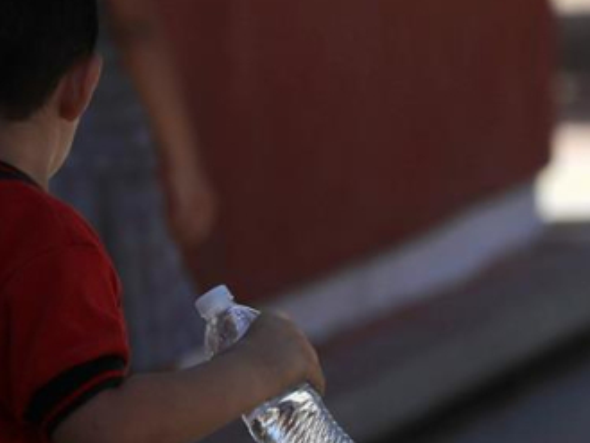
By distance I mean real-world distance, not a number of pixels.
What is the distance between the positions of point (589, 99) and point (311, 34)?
25.1 metres

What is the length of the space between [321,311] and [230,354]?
370 inches

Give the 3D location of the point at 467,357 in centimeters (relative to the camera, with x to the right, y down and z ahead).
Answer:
(47, 37, 1427)

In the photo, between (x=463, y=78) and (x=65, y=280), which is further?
(x=463, y=78)

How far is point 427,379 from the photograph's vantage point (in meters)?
13.7

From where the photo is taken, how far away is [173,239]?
950 centimetres

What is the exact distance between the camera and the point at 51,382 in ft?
15.0

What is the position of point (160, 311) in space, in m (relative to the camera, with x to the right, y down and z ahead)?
(-0.24, 0.16, 9.36)

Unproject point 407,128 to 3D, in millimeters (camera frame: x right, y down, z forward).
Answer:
(340, -280, 15687)

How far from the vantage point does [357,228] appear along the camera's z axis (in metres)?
14.9

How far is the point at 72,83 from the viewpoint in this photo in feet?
16.1

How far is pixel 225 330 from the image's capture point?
5.23 m

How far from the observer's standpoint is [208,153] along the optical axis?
1310cm

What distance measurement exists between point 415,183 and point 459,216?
2.03 ft

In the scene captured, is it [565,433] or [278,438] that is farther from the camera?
[565,433]

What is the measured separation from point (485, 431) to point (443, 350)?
10.3 inches

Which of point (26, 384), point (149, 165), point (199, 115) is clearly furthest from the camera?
point (199, 115)

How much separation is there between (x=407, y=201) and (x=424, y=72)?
1.41ft

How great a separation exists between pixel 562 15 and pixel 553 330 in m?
33.9

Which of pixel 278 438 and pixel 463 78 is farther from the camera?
pixel 463 78

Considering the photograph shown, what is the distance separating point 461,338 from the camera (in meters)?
14.3

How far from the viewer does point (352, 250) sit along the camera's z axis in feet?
48.6

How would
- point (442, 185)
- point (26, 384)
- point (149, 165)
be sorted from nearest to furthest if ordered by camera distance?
point (26, 384) → point (149, 165) → point (442, 185)
